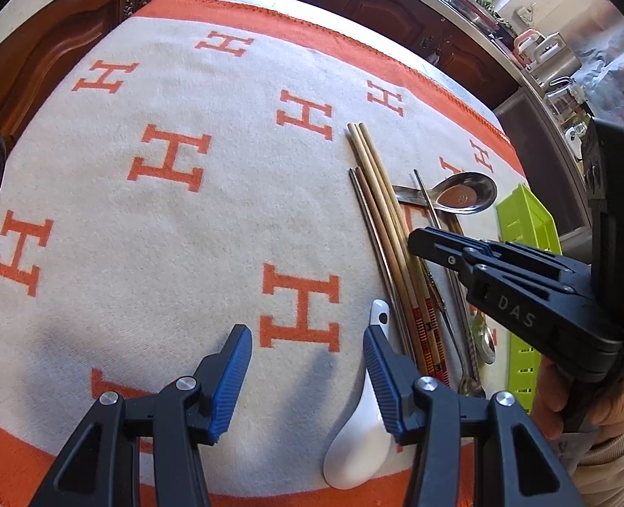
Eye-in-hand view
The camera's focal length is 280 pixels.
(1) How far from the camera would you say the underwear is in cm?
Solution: not in this picture
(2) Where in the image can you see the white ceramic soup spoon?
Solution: (x=361, y=445)
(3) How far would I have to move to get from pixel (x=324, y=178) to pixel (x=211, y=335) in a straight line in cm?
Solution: 12.3 cm
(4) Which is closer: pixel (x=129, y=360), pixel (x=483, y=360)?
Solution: pixel (x=129, y=360)
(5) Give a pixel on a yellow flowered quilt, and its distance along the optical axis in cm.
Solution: not in this picture
